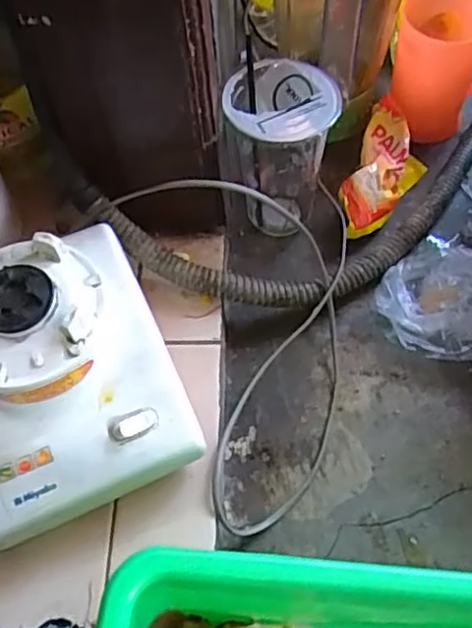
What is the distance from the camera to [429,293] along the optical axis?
0.547 m

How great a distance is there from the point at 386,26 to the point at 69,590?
521 mm

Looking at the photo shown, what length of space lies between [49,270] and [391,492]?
0.298 meters

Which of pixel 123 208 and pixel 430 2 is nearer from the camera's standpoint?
pixel 123 208

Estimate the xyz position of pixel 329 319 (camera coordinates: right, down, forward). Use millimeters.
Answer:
(82, 4, 554)

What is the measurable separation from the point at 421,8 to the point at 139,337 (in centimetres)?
41.8

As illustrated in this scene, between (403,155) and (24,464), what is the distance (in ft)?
1.366

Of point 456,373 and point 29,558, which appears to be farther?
point 456,373

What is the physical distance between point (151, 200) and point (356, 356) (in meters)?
0.214

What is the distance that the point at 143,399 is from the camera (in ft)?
1.421

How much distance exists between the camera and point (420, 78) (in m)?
0.564

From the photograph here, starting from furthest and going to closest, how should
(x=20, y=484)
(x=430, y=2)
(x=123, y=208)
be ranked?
(x=430, y=2) > (x=123, y=208) > (x=20, y=484)

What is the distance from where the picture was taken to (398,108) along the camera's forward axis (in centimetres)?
59.2

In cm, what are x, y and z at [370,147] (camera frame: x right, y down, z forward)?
(13.1, -16.2, 60.1)

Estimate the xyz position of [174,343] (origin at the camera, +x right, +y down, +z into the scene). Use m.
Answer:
(-0.049, 0.023, 0.523)

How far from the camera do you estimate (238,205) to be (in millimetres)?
598

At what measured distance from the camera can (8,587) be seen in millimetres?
449

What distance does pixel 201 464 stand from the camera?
0.469 meters

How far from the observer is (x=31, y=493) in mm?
422

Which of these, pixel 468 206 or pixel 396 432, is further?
pixel 468 206

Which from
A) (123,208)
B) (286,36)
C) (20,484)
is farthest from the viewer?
(286,36)

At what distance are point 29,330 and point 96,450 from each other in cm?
9.1

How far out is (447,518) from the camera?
48.3cm
